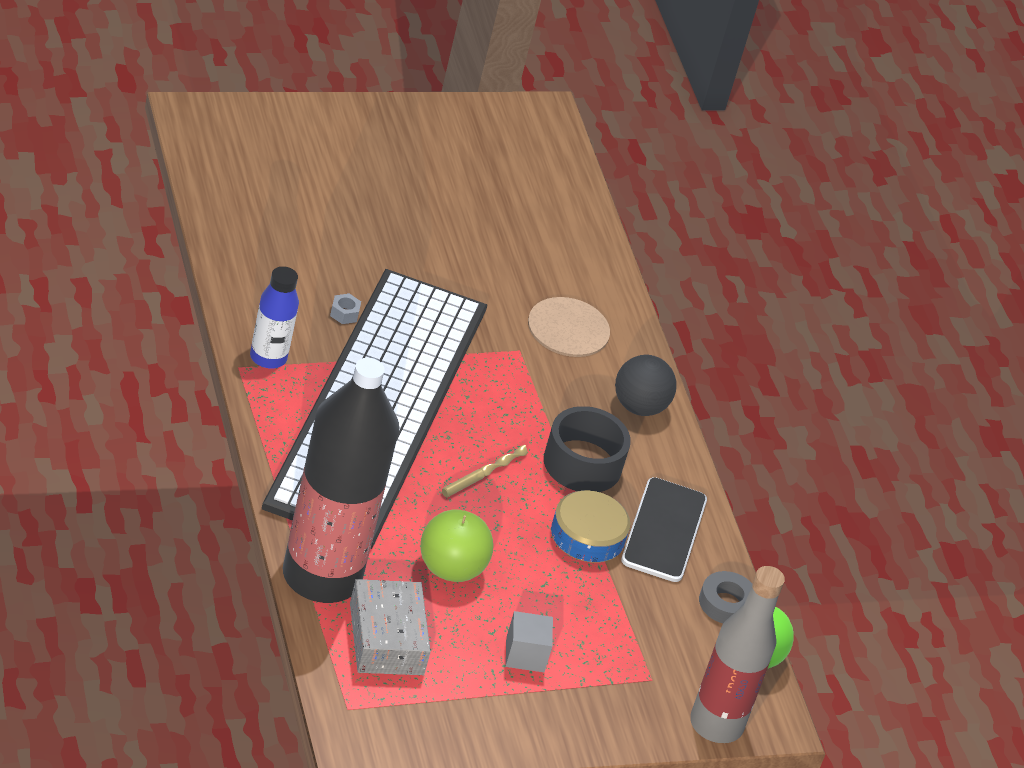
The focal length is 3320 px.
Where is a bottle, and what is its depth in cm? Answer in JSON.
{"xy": [738, 662], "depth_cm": 344.9}
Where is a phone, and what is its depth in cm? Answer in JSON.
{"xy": [664, 529], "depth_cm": 373.9}
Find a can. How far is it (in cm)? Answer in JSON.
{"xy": [590, 526], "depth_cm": 368.0}
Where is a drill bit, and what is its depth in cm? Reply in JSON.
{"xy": [482, 472], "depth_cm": 374.3}
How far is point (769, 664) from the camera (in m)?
3.594
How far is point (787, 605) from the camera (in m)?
4.808
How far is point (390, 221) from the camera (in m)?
4.041
